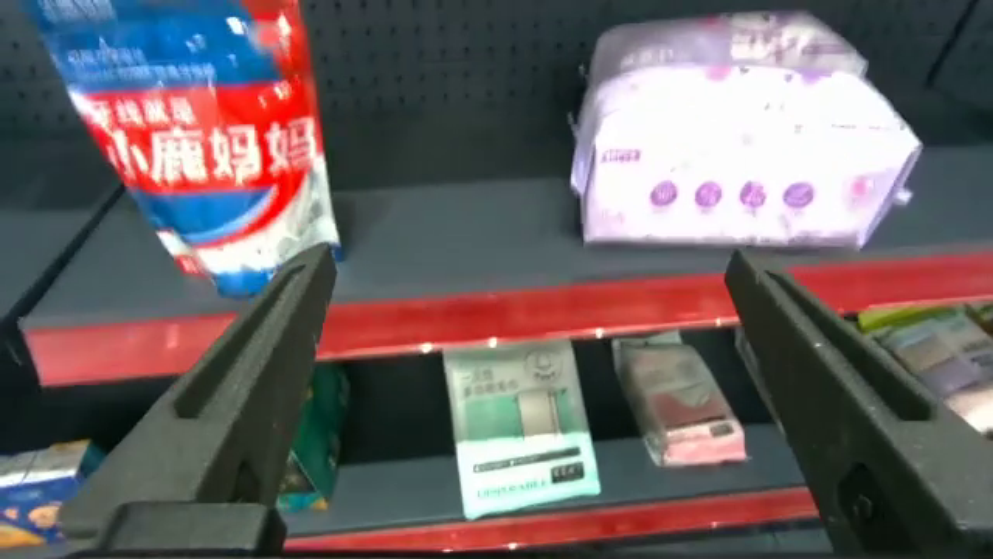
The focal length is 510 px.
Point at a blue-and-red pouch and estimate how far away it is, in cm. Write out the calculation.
Position in the image: (202, 148)
Edges: (104, 153), (318, 120)
Span in pixels = √((318 − 104)² + (153 − 120)²) = 217 px
Real span ≈ 13.2 cm
Distance = focal length × real span / span in pixels = 510 × 13.2 / 217 = 31.0 cm
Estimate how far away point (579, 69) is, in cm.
50.6
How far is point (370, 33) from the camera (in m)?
0.493
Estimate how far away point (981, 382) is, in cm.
69.7
